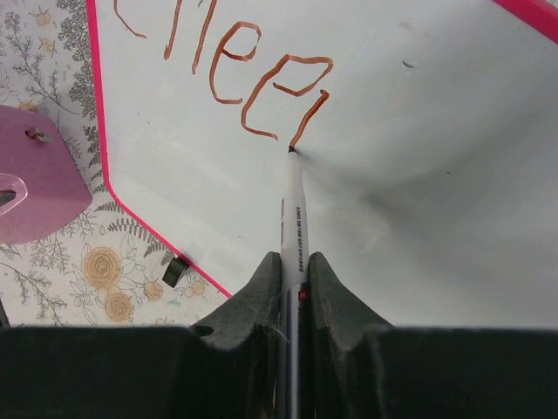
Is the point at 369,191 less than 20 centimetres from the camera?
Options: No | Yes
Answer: Yes
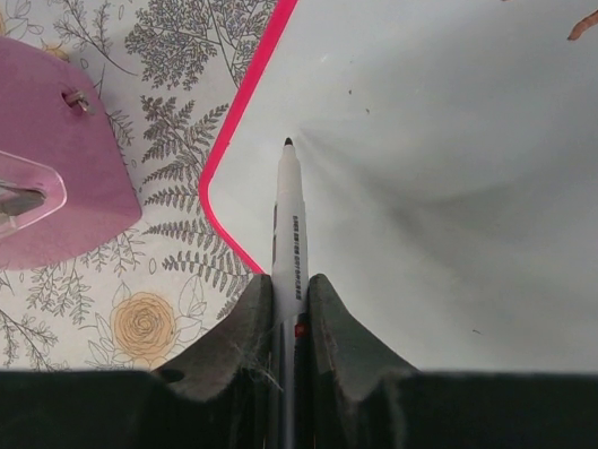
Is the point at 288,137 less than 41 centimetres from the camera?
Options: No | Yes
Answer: Yes
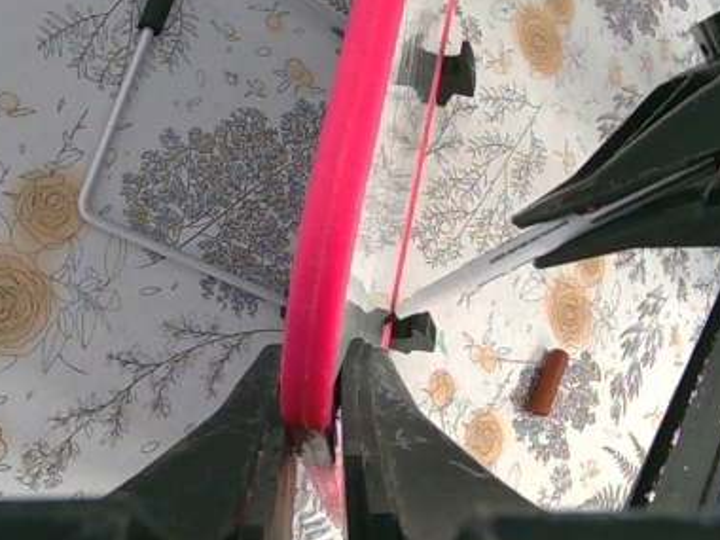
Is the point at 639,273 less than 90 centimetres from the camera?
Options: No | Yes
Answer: Yes
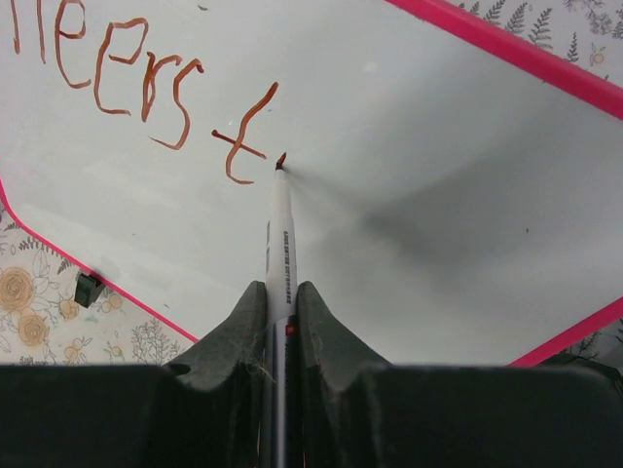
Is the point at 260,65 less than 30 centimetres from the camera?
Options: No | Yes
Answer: Yes
